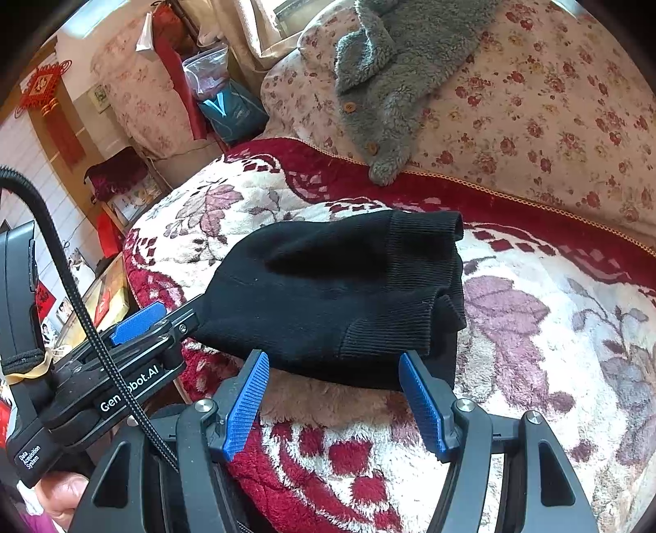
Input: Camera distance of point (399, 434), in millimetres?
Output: 150
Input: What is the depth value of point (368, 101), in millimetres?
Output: 394
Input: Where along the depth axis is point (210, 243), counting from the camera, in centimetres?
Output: 42.5
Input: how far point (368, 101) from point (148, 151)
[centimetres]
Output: 138.5
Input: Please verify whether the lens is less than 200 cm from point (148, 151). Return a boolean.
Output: true
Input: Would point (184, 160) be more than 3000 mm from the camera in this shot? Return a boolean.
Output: false
